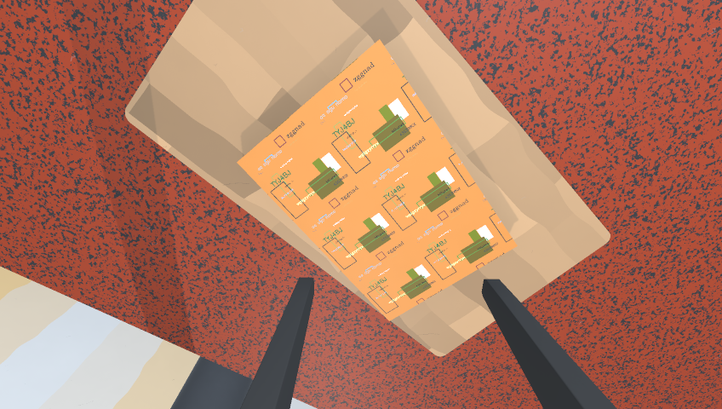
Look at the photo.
By how much, and which way, is the book off to the side of the gripper?
Answer: Left 3 mm
Homework: given the wrist camera view, must the robot's hand move up or down to point directly at the book?
Answer: Up
If the gripper moves 220 mm in the direction it points, is it still short of the book, or not? True or false?
Answer: False
Are the jaws nearer the spot at pixel (541,105) or the spot at pixel (109,20)?
Answer: The spot at pixel (541,105)
What's the horizontal offset of the spot at pixel (222,3) from the tool tip in this view?
Answer: Left 115 mm
